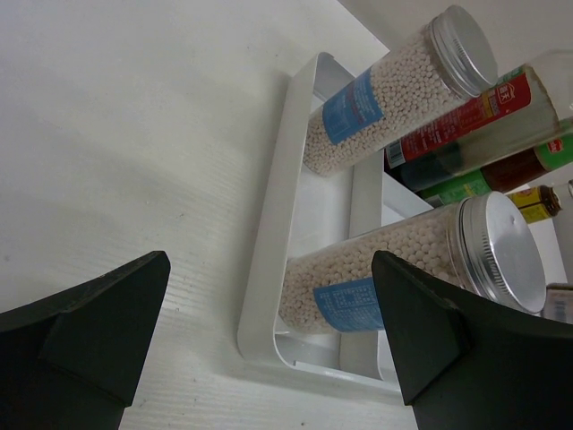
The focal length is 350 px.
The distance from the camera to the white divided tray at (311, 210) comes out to 30.4cm.
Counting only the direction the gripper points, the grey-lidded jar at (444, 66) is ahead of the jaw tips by 12.4cm.
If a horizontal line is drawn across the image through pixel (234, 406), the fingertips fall above it.
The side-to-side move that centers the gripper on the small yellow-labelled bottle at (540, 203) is 28.7cm to the right.
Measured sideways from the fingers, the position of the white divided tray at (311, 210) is 3.2cm to the right.
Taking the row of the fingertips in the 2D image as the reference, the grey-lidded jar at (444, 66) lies above it.
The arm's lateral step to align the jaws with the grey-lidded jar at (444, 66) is 10.5cm to the right.
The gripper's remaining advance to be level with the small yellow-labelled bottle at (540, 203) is 16.9cm.
